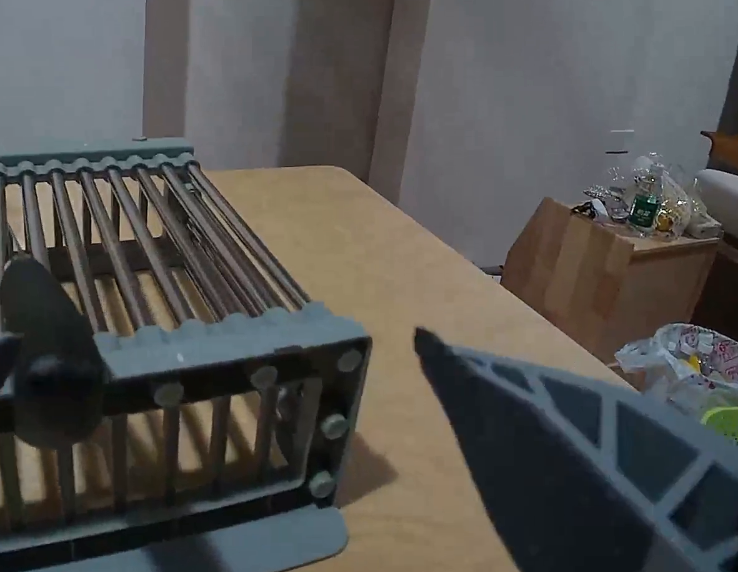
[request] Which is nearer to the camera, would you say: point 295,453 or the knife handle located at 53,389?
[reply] the knife handle located at 53,389
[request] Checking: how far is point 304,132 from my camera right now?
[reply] 186.4 cm
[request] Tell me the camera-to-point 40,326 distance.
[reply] 13.5 cm
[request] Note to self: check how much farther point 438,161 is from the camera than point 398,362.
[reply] 155.0 cm
